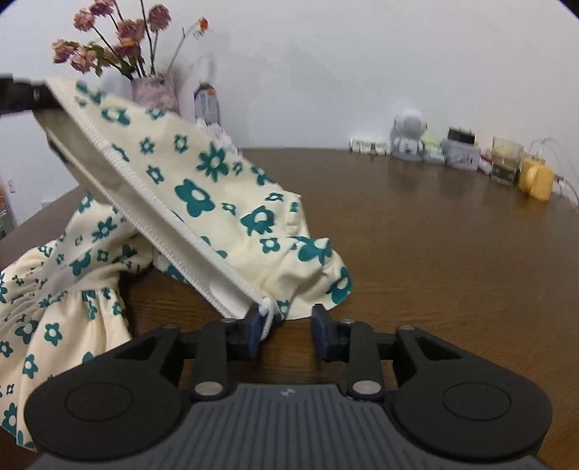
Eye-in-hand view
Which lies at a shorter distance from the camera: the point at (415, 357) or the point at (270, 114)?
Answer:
point at (415, 357)
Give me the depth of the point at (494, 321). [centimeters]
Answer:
16.9
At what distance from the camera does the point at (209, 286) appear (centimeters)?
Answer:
14.7
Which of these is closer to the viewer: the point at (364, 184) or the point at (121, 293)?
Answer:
point at (121, 293)
